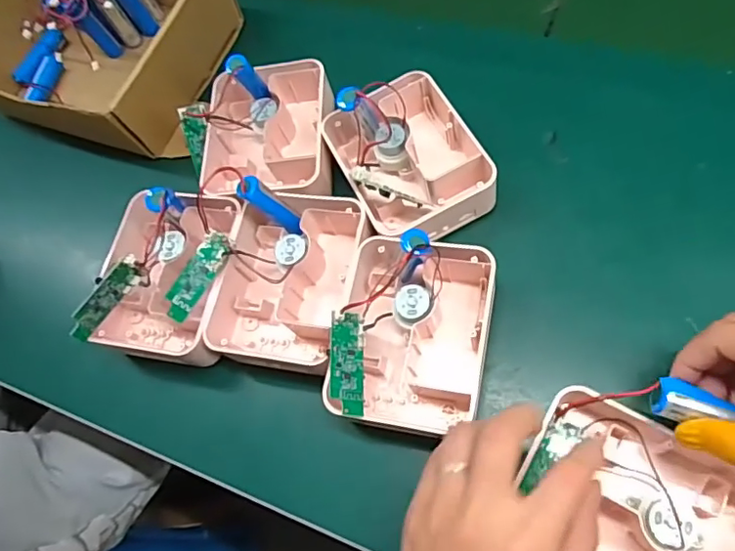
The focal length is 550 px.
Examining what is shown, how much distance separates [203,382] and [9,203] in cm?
63.8

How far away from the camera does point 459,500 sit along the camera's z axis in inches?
10.28

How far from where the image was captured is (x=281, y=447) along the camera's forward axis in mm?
392

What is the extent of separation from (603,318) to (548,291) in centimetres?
4.3

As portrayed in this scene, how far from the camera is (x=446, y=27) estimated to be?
509 millimetres

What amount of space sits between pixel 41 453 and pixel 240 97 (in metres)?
0.406

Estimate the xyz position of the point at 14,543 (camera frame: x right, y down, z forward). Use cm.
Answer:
(-33.6, 25.8, 54.8)

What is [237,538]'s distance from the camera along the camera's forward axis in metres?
0.985

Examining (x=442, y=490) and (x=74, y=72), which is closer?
(x=442, y=490)

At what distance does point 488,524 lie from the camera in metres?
0.245

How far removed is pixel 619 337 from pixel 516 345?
0.071 metres

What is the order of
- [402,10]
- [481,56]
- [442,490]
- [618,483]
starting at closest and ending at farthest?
[442,490] → [618,483] → [481,56] → [402,10]

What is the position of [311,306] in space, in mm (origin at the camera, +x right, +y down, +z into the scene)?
(-42, 24, 427)

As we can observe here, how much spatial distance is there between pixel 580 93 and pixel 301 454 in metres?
0.368

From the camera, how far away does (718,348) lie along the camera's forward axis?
26.8 centimetres

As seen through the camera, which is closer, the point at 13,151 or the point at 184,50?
the point at 184,50

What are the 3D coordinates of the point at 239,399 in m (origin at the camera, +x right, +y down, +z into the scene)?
(-0.094, 0.093, 0.416)

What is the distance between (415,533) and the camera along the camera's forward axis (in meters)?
0.270

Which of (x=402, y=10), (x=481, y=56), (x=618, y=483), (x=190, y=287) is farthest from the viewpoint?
(x=402, y=10)

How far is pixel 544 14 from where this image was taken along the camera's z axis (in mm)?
506

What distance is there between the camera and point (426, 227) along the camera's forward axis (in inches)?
16.14

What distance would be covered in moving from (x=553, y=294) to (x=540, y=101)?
174 mm

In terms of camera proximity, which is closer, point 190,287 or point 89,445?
point 190,287
